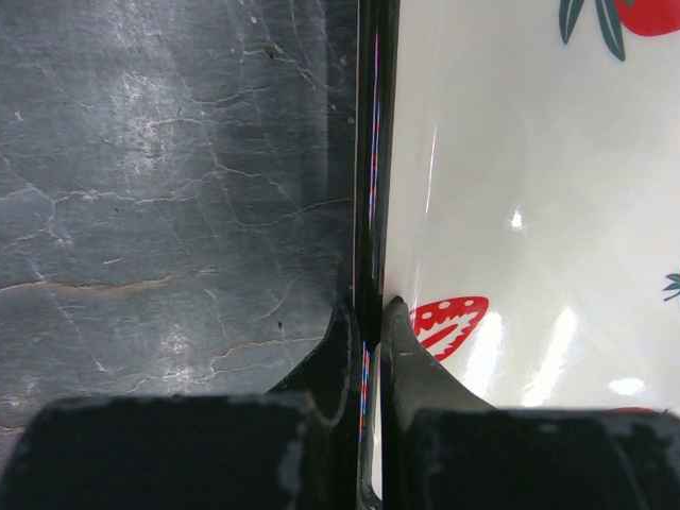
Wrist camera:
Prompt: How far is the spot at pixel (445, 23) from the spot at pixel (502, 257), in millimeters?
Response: 77 millimeters

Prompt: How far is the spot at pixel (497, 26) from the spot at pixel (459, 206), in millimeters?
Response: 51 millimeters

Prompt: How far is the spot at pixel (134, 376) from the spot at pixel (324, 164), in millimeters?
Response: 94 millimeters

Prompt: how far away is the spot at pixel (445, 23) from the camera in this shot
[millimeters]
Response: 111 millimeters

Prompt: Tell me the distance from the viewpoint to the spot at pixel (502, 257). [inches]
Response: 6 inches

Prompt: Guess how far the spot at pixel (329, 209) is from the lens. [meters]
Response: 0.13 meters

